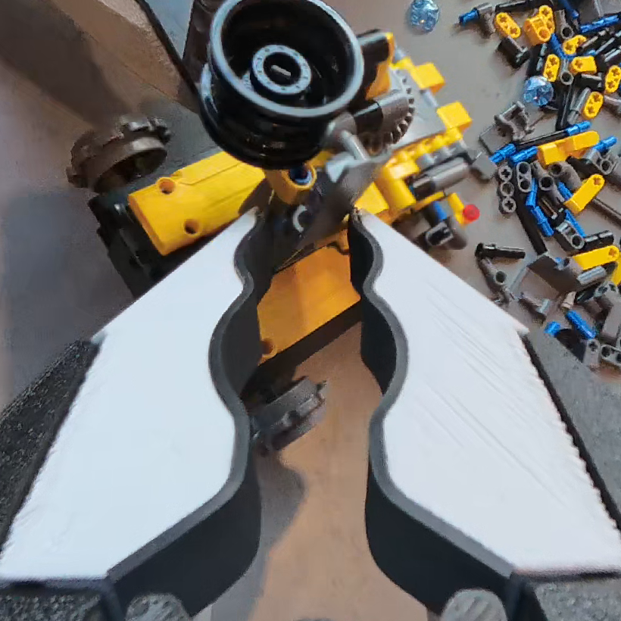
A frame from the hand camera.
(1) The surface at (415, 580) — depth?
Solution: about 7.5 cm
(2) Of the two, the surface at (157, 572) and the surface at (369, 248), which one is farther back?
Solution: the surface at (369, 248)
(3) the surface at (507, 53) or the surface at (541, 507) nearer to camera
Solution: the surface at (541, 507)
(4) camera to the surface at (483, 58) distance pls
Solution: about 30.3 cm
(5) How far into the scene is the surface at (357, 591), counting from the camera?
Solution: about 26.5 cm
